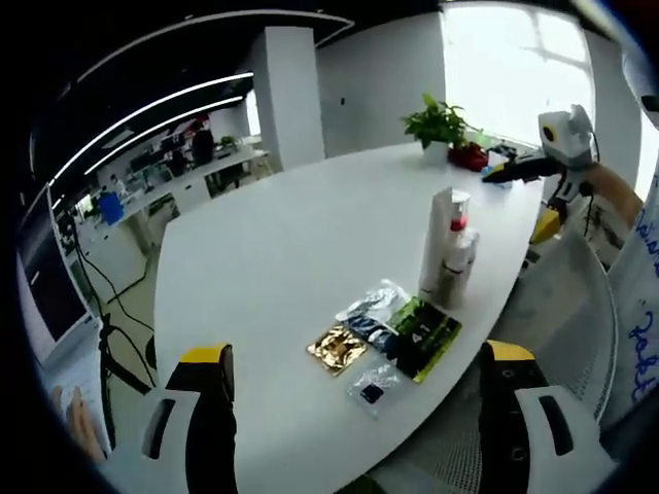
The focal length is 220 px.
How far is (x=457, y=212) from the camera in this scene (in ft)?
0.89

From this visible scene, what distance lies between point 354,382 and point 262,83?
3.03 m

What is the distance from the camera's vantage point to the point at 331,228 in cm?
54.6

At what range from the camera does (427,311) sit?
0.31 meters

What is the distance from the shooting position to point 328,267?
0.42 m

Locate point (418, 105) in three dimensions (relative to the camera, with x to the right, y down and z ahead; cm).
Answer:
(81.3, -174.1, 204.7)

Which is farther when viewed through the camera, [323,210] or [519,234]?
[323,210]

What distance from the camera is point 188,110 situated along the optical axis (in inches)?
128.74

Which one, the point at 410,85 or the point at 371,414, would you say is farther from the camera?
the point at 410,85

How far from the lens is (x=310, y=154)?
2.77 metres

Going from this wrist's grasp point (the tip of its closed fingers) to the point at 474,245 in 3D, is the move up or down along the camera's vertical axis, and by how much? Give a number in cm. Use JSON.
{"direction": "up", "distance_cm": 6.1}

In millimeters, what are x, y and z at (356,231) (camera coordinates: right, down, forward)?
(17, -53, 524)

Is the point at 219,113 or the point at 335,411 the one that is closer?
the point at 335,411

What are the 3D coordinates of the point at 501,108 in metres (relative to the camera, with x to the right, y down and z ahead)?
(1.516, -1.439, 1.400)

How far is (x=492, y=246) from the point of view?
1.401 ft

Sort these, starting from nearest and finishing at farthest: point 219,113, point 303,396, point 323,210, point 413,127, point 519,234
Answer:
point 303,396 → point 519,234 → point 323,210 → point 413,127 → point 219,113

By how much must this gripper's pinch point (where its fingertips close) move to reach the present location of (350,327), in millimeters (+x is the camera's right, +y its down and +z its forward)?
(4, 58, 181)

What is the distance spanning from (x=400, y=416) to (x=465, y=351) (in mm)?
127

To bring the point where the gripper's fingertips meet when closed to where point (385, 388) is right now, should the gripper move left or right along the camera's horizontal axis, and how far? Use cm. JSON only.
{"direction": "right", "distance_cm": 4.6}

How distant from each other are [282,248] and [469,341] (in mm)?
425

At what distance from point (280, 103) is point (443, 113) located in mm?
2080

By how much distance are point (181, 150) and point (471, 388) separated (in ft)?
16.09

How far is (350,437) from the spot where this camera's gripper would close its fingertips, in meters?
0.17

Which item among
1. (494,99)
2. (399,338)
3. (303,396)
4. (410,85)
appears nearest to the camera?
(303,396)

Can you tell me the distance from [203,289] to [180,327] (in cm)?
10.7

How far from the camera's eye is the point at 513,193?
0.69 metres

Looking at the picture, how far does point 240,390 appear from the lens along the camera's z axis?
226 mm
